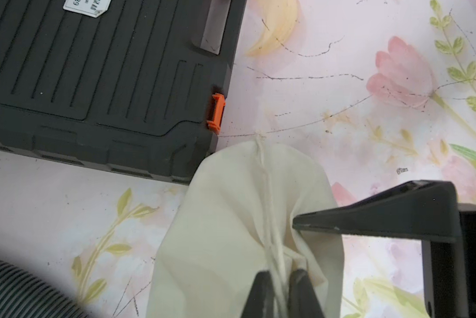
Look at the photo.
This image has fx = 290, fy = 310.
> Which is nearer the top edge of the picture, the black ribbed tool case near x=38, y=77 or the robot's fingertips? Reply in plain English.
The black ribbed tool case near x=38, y=77 is nearer the top of the picture than the robot's fingertips.
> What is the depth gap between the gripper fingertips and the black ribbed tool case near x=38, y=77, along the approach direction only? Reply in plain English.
Along the gripper's pointing direction, the black ribbed tool case lies ahead of the fingertips by 20.3 centimeters.
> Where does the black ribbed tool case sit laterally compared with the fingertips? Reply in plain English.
Laterally, the black ribbed tool case lies away from the gripper tips by 22.9 centimeters to the left.
